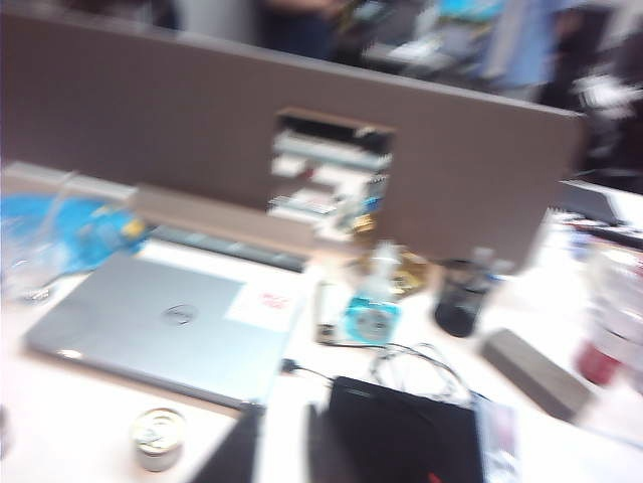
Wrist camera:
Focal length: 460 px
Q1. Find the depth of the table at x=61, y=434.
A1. It's about 50.7 cm away.

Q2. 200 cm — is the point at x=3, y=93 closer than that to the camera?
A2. Yes

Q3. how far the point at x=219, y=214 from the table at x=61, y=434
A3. Approximately 47.9 cm.

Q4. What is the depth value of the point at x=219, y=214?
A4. About 89.8 cm.

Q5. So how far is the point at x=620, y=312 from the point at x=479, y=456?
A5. 27.5 cm

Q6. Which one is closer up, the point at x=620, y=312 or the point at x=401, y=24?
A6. The point at x=620, y=312 is nearer the lens.

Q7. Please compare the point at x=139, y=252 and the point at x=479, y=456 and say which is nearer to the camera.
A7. The point at x=479, y=456, by the look of it.

